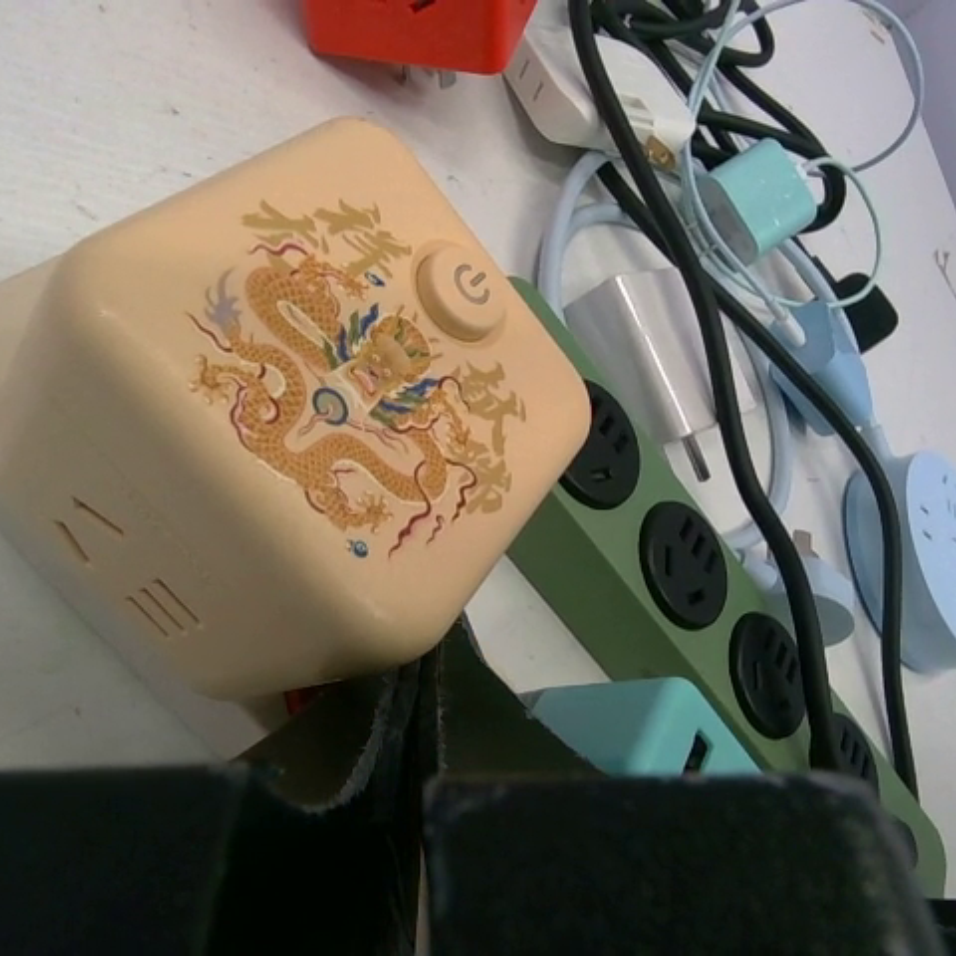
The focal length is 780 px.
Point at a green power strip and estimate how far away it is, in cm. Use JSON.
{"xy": [574, 552], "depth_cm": 20.5}
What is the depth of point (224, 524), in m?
0.087
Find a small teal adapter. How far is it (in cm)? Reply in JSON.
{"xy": [636, 727], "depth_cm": 12.6}
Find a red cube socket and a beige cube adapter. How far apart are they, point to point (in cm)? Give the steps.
Red cube socket: at (443, 34), depth ≈ 21.0 cm
Beige cube adapter: at (269, 419), depth ≈ 8.5 cm
Difference across the image ≈ 11.6 cm
Depth difference = 21.0 - 8.5 = 12.5 cm
Straight-line distance = √(difference across the image² + depth difference²) = √(11.6² + 12.5²) = 17.1 cm
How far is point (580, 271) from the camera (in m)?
0.277
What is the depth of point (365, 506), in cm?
8.9
